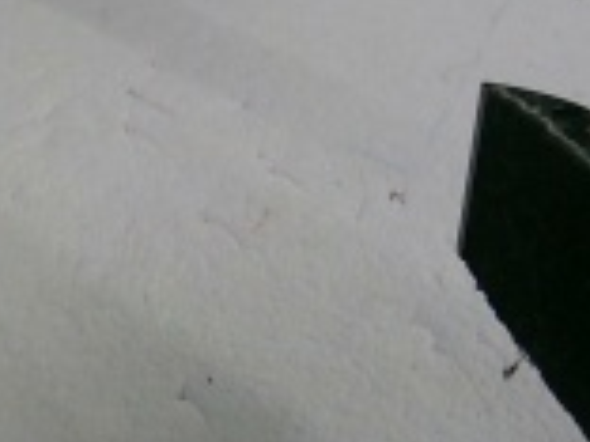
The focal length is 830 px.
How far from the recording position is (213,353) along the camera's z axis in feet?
0.499

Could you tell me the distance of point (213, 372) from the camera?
0.150m

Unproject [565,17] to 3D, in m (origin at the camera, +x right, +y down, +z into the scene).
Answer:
(0.067, -0.052, 0.220)

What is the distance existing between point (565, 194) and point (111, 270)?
3.66 inches

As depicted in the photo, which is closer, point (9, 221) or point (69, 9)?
point (9, 221)

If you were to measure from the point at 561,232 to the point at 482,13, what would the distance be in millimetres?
135

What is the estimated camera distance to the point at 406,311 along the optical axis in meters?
0.163

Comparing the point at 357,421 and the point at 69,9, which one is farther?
the point at 69,9

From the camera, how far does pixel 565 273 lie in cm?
9.4

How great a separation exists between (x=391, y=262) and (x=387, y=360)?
0.021 meters

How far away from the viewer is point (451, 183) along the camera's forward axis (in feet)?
0.600

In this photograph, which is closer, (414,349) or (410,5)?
(414,349)

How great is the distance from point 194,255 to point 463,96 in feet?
0.252

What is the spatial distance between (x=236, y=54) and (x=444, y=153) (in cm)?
5.4

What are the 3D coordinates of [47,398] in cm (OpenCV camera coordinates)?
(-4.4, 3.2, 14.2)

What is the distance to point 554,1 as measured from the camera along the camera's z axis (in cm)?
22.2

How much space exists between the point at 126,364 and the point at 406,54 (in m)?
0.104

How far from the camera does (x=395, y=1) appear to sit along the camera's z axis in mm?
216

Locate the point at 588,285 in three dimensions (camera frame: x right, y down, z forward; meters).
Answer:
(0.029, 0.006, 0.090)

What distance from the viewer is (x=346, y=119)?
190mm

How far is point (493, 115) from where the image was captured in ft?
0.350
